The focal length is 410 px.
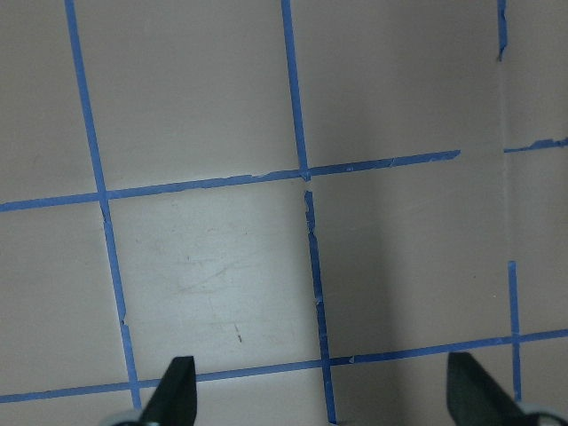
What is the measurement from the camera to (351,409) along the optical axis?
1.722 ft

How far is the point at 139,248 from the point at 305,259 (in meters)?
0.20

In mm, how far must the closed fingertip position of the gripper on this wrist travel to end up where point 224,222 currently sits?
348

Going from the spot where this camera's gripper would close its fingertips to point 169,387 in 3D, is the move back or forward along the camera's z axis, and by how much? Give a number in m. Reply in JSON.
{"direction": "back", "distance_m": 0.037}

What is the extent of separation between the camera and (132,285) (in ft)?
1.64

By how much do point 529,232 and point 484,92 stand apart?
177 mm

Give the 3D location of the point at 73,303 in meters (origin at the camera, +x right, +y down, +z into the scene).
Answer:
(-0.260, 0.109, 0.502)

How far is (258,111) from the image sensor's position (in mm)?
478

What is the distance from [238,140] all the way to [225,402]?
327 mm

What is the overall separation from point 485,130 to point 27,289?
58.2cm

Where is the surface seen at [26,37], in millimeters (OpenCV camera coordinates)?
(-295, -201, 464)

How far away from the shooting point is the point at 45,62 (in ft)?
1.53

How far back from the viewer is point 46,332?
0.51 meters

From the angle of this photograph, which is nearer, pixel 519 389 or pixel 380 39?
pixel 380 39

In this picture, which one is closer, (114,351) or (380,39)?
(380,39)

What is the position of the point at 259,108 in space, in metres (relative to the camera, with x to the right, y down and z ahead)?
(-0.031, -0.123, 0.478)

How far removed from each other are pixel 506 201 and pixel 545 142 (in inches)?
3.23

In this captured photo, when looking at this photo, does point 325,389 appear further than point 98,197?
Yes

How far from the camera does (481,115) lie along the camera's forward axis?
1.585 feet

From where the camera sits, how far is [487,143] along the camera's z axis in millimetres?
487

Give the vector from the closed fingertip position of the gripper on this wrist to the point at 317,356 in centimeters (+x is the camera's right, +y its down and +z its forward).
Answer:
(2.6, 12.0, 35.5)

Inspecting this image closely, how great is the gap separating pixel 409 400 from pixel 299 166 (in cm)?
32.9

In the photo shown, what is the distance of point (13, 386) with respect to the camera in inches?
20.19

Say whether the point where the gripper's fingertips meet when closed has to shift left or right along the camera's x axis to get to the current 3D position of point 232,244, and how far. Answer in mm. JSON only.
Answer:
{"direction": "left", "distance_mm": 78}

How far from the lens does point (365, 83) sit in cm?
47.7
